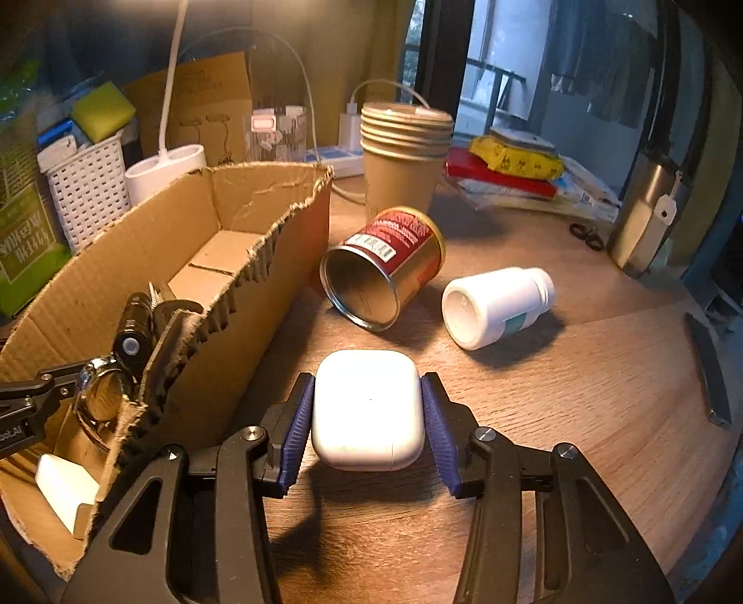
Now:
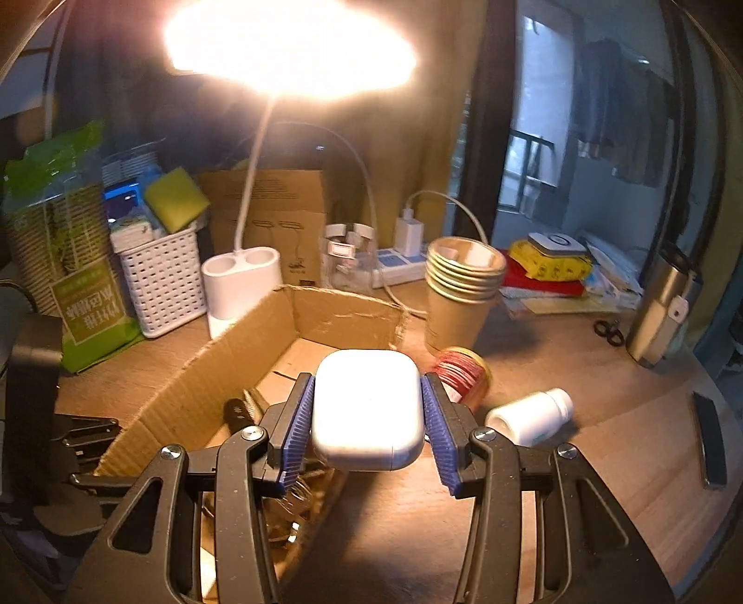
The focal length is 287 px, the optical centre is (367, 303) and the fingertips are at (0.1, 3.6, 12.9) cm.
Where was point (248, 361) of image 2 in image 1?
[155, 249]
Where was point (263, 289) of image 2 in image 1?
[177, 174]
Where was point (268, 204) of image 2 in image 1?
[194, 99]
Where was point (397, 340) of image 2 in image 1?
[316, 194]
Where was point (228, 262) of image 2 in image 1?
[152, 163]
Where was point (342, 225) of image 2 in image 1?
[271, 109]
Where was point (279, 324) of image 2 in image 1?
[194, 210]
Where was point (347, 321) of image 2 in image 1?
[268, 197]
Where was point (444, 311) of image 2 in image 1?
[382, 172]
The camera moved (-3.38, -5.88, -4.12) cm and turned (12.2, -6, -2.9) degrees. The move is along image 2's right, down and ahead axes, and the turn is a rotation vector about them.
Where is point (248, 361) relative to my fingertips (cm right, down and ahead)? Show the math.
Match in image 1: (155, 249)
Lens distortion: too large to triangulate
Depth: about 22.8 cm
Right of the camera: about -10.2 cm
Down from the camera: about 5.0 cm
From the fingertips = (right, down, depth) - fingertips = (-10.2, 5.0, 22.8) - (0.1, 3.6, 12.9) = (-10.3, 1.4, 9.9) cm
Would closing now pinch that exact spot? no
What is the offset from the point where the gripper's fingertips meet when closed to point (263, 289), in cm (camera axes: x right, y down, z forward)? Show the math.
Match in image 1: (177, 174)
Lens distortion: too large to triangulate
Depth: about 30.6 cm
Right of the camera: about -11.6 cm
Down from the camera: about -1.5 cm
From the fingertips = (right, down, depth) - fingertips = (-11.6, -1.5, 30.6) - (0.1, 3.6, 12.9) = (-11.7, -5.1, 17.7) cm
Would closing now pinch that exact spot? no
